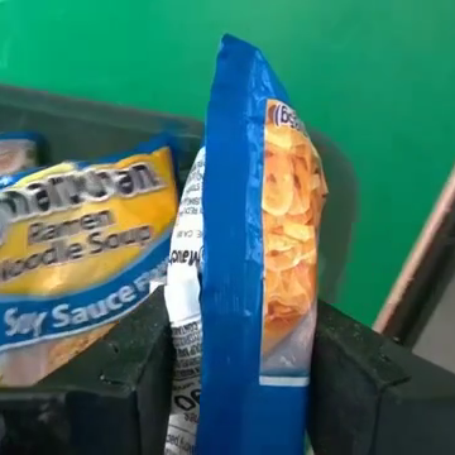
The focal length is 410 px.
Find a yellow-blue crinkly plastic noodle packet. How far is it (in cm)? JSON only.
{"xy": [263, 178], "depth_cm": 8.0}
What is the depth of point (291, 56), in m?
0.199
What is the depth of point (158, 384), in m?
0.076
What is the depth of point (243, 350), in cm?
7.3
